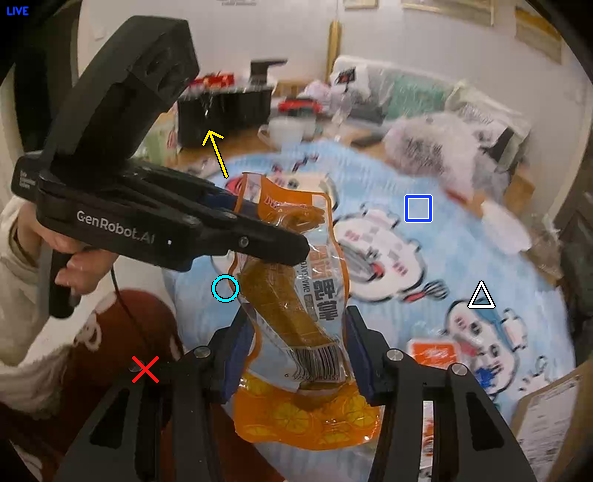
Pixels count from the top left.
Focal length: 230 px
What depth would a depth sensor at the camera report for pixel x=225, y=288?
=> It's roughly 8.9 in from the lens.
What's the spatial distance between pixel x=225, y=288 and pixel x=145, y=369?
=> About 6.6 in.
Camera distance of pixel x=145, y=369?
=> 2.4 in from the camera.
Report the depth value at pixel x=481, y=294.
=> That's 9.3 in.
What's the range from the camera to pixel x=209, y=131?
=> 18.9 in.
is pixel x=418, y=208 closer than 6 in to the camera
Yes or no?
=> no
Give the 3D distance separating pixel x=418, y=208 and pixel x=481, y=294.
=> 7.5 in or so.
